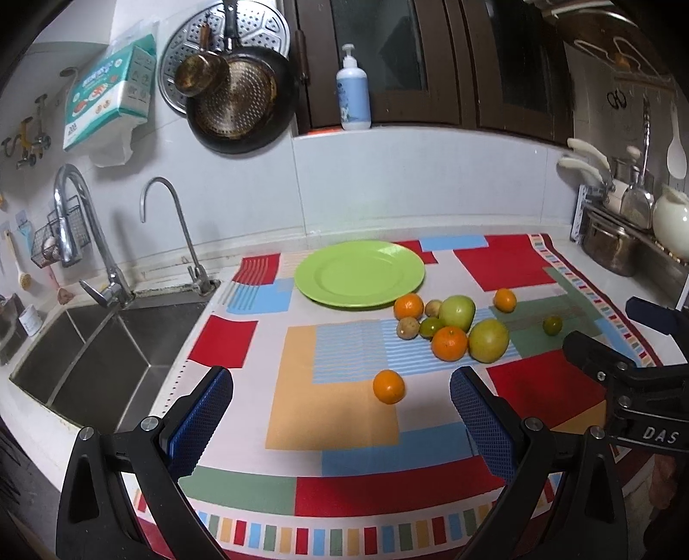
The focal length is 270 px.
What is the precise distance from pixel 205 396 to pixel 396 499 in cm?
18.0

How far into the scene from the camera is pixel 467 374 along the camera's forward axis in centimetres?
9.3

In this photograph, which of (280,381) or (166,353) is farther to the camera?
(166,353)

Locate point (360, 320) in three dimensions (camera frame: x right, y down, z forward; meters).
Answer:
(0.025, 0.038, 0.359)

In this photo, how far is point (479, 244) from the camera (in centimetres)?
50.3

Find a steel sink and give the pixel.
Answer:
(98,345)

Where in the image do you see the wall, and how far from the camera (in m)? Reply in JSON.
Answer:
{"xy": [244, 183], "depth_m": 0.479}

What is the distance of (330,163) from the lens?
0.465m

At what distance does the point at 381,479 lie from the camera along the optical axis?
0.591 feet

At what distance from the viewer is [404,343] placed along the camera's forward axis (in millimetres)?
315

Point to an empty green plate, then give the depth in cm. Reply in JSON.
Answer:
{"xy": [360, 273], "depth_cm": 45.6}

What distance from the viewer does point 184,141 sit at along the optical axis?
0.412m

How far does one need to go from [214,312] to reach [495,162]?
0.623 meters

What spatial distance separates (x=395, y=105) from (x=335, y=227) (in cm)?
30.5

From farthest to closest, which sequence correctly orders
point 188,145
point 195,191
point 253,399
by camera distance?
point 195,191
point 188,145
point 253,399

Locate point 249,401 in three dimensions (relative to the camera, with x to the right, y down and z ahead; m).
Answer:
(-0.101, 0.119, 0.260)

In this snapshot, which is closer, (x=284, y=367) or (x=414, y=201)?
(x=284, y=367)

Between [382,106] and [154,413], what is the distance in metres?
0.661

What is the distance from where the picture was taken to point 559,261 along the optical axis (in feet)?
1.418

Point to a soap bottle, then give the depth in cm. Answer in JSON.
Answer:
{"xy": [352, 101], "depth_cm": 40.3}

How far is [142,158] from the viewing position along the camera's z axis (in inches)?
16.39
